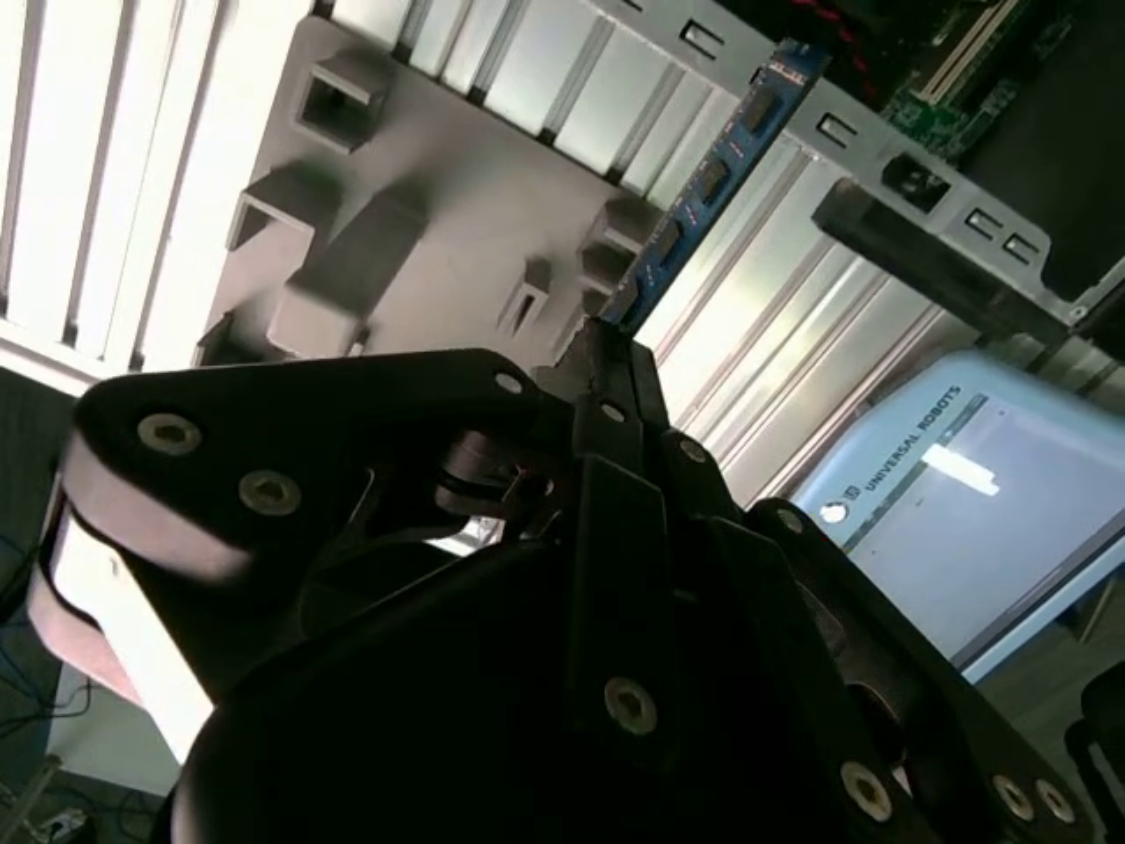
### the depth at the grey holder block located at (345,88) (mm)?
299

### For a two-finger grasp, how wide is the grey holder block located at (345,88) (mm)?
40

